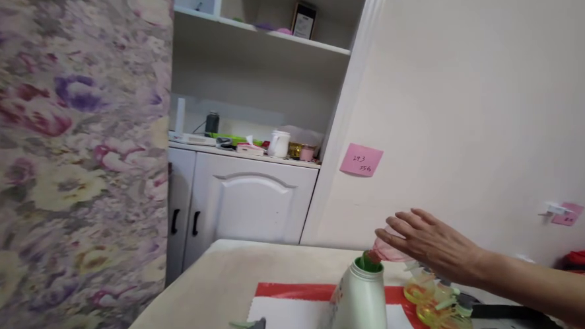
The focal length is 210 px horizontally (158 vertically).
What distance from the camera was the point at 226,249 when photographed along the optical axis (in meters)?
0.772

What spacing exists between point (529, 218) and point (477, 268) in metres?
1.147

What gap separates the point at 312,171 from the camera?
79.5 centimetres

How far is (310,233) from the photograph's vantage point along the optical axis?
84.8 cm

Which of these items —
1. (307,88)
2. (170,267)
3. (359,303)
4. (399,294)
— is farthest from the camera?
(307,88)

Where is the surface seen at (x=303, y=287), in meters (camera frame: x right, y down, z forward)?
(0.031, 0.460, 0.573)

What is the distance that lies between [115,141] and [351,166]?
61.3cm

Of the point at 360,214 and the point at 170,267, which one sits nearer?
the point at 360,214

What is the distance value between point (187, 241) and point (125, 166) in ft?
1.923

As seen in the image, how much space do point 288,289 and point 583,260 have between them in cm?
143.8

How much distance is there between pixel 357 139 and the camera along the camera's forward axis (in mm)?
749

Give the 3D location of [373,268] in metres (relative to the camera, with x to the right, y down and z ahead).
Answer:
(0.140, 0.239, 0.334)

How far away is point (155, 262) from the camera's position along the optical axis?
53.9 centimetres

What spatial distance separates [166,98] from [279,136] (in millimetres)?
414

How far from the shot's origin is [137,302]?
549mm

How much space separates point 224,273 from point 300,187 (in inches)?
16.29

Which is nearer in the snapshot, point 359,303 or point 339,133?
point 359,303

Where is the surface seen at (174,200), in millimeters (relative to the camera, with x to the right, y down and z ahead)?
(-402, 173, 858)

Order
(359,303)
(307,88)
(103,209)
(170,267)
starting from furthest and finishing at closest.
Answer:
1. (307,88)
2. (170,267)
3. (103,209)
4. (359,303)

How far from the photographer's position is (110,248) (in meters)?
0.507

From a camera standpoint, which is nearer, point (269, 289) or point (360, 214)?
point (269, 289)

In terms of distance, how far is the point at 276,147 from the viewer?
33.53 inches

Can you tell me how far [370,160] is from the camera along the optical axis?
0.766 metres
